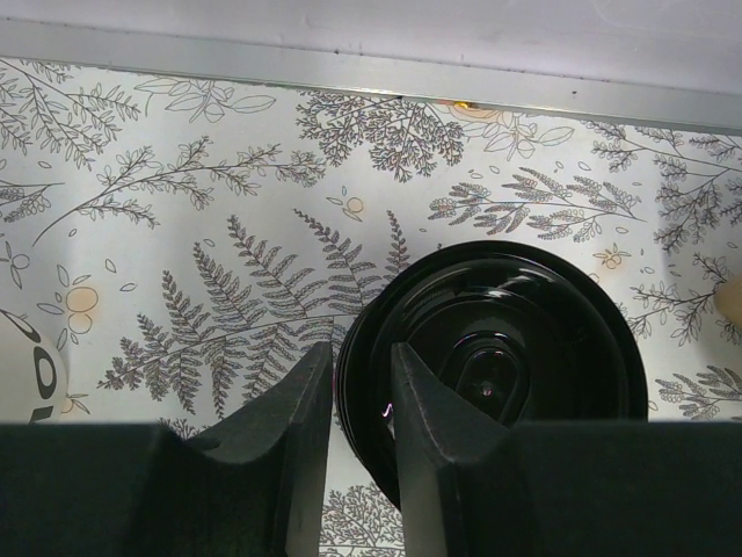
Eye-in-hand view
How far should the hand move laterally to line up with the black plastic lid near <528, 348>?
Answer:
Probably 5 cm right.
